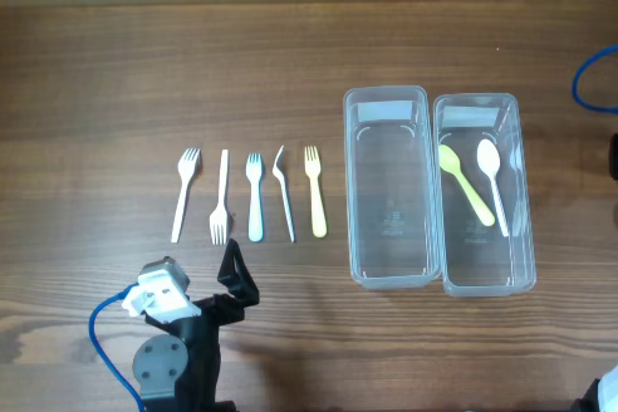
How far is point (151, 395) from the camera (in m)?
0.565
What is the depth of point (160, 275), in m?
0.739
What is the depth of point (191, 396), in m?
0.612
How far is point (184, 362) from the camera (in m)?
0.580
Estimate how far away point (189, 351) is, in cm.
58.8
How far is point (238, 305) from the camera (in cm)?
71.8
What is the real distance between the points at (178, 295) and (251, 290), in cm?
8.6
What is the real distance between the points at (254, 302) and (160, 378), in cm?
17.6
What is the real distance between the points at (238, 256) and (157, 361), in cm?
19.2
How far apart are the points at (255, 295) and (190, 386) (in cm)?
14.8
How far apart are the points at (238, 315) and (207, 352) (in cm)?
6.0
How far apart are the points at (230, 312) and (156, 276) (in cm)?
11.8
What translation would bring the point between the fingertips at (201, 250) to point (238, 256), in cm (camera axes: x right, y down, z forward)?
5.3, 0.7, -1.8
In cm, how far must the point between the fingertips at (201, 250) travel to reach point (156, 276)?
6.5
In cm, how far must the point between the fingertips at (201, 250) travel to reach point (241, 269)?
6.6
